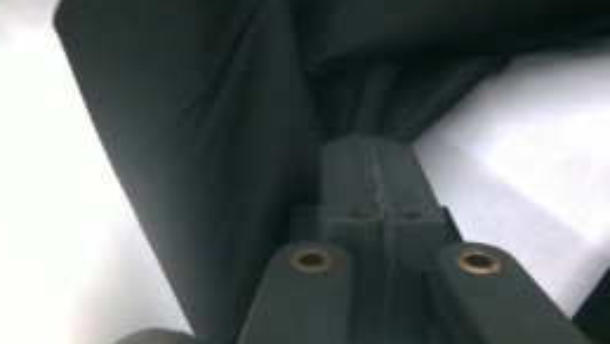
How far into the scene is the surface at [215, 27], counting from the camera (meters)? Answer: 0.155
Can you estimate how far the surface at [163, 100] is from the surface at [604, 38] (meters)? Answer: 0.117
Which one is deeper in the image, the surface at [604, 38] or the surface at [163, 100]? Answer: surface at [163, 100]
